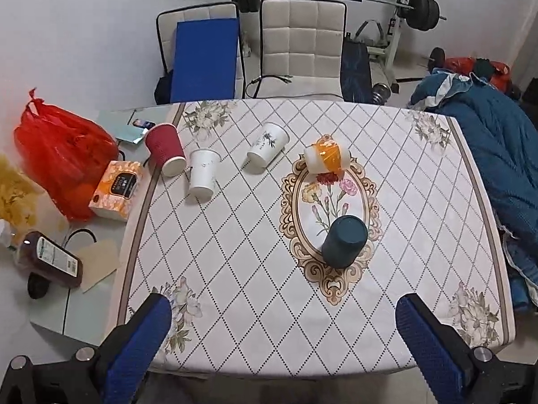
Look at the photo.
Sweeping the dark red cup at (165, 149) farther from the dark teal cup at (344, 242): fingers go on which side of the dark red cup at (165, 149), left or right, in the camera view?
Right

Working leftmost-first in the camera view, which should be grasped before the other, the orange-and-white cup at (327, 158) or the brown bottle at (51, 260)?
The brown bottle

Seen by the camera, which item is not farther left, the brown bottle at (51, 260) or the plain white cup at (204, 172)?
The plain white cup

